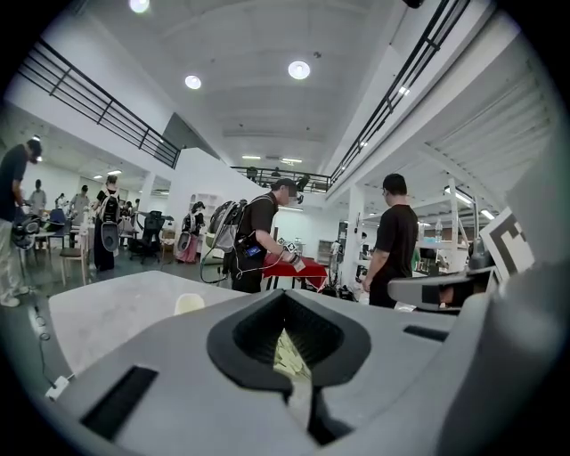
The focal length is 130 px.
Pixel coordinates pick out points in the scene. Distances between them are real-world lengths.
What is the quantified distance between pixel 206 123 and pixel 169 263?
570.9cm

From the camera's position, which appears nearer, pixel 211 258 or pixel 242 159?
pixel 211 258

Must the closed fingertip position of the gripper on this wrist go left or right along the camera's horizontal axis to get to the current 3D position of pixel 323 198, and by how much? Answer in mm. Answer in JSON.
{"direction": "right", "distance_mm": 1579}

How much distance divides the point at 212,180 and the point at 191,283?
12.179ft

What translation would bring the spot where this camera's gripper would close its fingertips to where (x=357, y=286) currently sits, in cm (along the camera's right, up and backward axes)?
(143.5, -111.4, -217.8)

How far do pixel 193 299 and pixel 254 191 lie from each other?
3.684 metres

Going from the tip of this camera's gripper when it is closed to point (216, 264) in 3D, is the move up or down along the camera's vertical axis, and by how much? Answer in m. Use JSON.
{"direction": "down", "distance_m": 0.967}

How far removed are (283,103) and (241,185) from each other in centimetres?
359.4

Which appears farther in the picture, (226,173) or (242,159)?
(242,159)

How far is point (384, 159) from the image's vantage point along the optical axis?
1.595 m

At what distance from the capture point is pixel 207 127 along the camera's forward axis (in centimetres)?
464.4

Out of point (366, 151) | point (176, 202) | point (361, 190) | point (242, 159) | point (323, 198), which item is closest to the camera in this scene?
point (366, 151)

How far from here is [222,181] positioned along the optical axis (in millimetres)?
3559

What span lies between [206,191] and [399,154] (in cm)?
437.1

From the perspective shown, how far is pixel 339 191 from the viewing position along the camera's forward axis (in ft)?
11.844

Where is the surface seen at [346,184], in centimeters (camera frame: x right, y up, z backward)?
(156.7, 102.5, -305.0)

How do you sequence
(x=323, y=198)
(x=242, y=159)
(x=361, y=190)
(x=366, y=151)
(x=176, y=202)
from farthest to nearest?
(x=242, y=159) > (x=323, y=198) > (x=176, y=202) > (x=361, y=190) > (x=366, y=151)

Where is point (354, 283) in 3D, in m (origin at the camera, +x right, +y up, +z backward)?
(1.404, -1.126, -2.335)

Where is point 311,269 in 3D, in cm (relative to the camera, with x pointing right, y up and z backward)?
(32.5, -50.0, -149.6)

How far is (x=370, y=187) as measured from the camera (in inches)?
121.33

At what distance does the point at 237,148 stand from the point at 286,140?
9.562 feet

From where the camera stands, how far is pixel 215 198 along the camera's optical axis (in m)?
3.474

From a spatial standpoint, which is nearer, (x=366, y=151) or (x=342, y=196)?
(x=366, y=151)

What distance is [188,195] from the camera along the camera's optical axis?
346.9 cm

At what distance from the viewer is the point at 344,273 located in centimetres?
254.2

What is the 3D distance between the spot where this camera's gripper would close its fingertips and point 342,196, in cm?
409.9

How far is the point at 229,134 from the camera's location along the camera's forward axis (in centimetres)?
572.5
